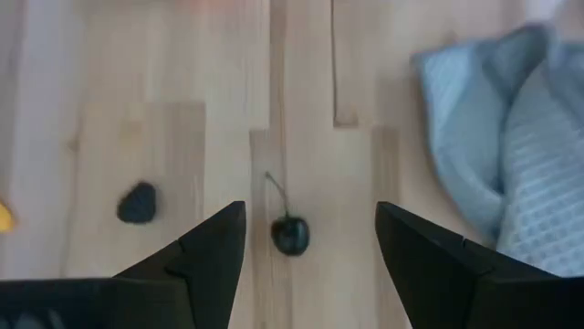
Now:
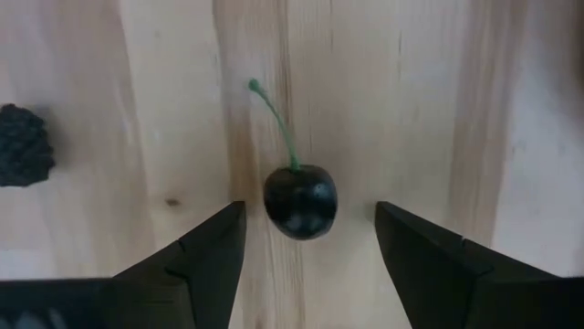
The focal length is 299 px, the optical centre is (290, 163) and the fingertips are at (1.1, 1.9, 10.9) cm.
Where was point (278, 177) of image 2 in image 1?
[278, 220]
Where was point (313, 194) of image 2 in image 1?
[298, 229]
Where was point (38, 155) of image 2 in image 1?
[148, 208]
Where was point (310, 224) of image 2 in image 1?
[296, 246]
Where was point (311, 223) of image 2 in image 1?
[297, 246]
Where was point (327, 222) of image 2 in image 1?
[306, 246]
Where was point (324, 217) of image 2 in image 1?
[304, 243]
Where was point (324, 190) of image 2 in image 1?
[304, 228]
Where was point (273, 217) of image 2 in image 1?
[274, 242]
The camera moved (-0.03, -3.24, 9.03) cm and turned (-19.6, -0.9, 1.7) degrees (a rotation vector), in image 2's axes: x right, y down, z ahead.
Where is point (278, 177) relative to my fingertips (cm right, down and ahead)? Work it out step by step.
Match in image 1: (278, 220)
Lens distortion: small
Without the rotation = (278, 220) rotated by (19.6, 0.9, -1.7) degrees = (283, 117)
Shift in y = 117 - 177 = -60 px
Pixels from centre = 117 - 163 = -46 px
Depth = (focal length × move down - pixels from centre × move ahead) / shift = (299 × (-3.24) - (-46) × 9.03) / (-60) = (-968.76 - (-415.38)) / (-60) = -553.38 / (-60) = 9.2 cm
Right of the camera = (x - centre x) × depth / focal length = (278 - 290) × 9.2 / 299 = -0.4 cm
Down from the camera = (y - centre y) × depth / focal length = (177 - 163) × 9.2 / 299 = 0.4 cm
From the fingertips = (right, down, depth) - fingertips = (-0.4, 0.4, 9.2) - (1.1, 1.9, 10.9) = (-1.5, -1.5, -1.7) cm
Is that point where the fingertips would close? no
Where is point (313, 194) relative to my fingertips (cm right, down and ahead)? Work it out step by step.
Match in image 1: (298, 229)
Lens distortion: small
Without the rotation = (298, 229) rotated by (19.6, 0.9, -1.7) degrees = (303, 125)
Shift in y = 125 - 194 = -69 px
Pixels from centre = 125 - 163 = -38 px
Depth = (focal length × move down - pixels from centre × move ahead) / shift = (299 × (-3.24) - (-38) × 9.03) / (-69) = (-968.76 - (-343.14)) / (-69) = -625.62 / (-69) = 9.1 cm
Right of the camera = (x - centre x) × depth / focal length = (313 - 290) × 9.1 / 299 = 0.7 cm
Down from the camera = (y - centre y) × depth / focal length = (194 - 163) × 9.1 / 299 = 0.9 cm
From the fingertips = (right, down, depth) - fingertips = (0.7, 0.9, 9.1) - (1.1, 1.9, 10.9) = (-0.4, -1.0, -1.8) cm
Is that point where the fingertips would close? maybe
